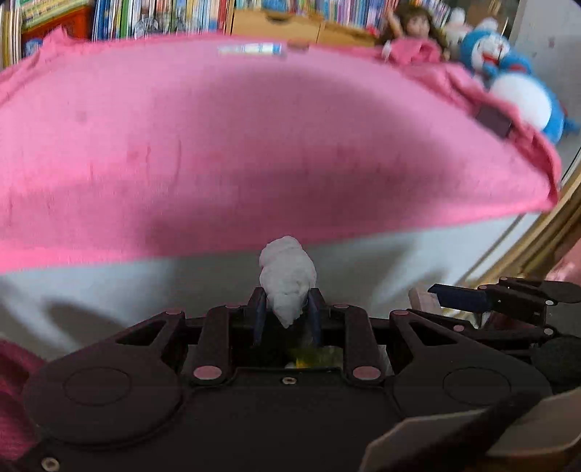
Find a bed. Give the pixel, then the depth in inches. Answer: (363, 261), 14.5 inches
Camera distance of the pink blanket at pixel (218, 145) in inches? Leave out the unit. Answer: 6.4
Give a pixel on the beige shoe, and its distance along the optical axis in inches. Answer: no beige shoe in view
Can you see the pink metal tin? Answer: no
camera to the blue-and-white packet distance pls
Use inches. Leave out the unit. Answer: 16.2
